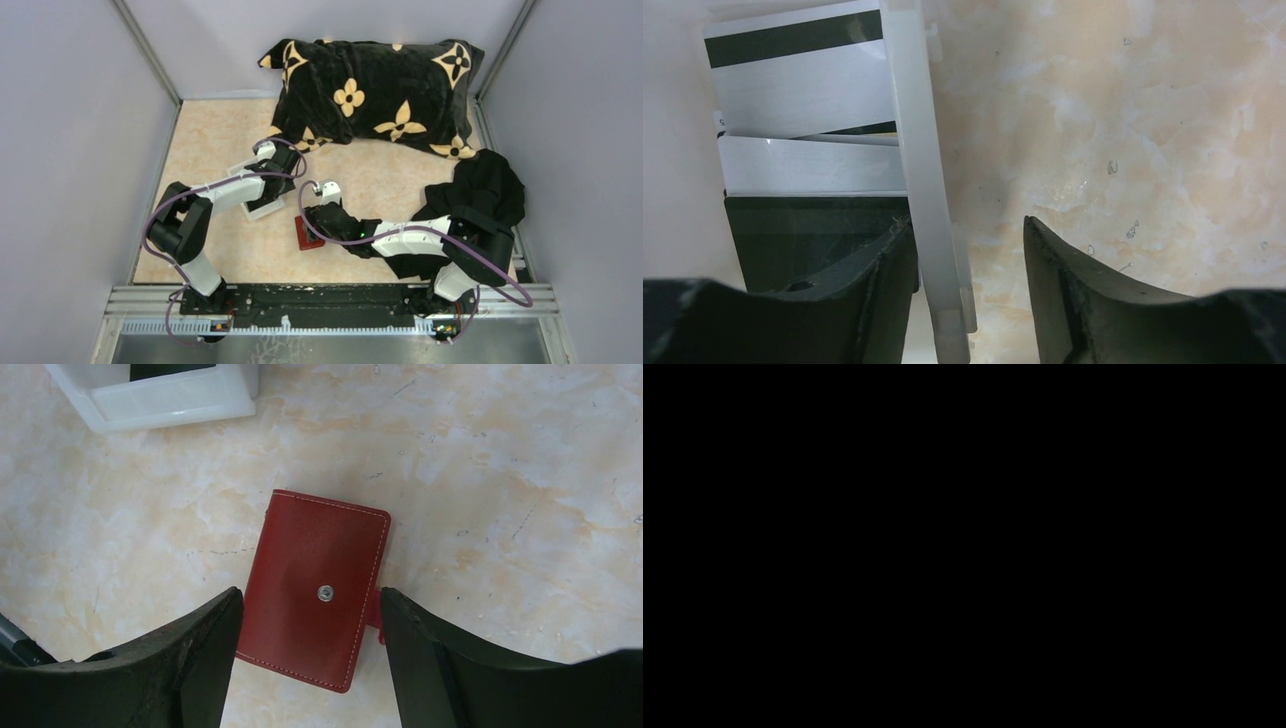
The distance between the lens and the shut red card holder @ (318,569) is 19 centimetres.
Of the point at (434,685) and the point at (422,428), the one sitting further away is the point at (422,428).
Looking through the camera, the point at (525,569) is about 18 centimetres away.
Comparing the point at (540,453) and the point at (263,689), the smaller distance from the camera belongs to the point at (540,453).
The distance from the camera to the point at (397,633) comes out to 12 centimetres.
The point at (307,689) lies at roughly 20 centimetres from the camera.
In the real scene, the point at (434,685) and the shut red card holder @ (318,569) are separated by 11 centimetres, point to point.
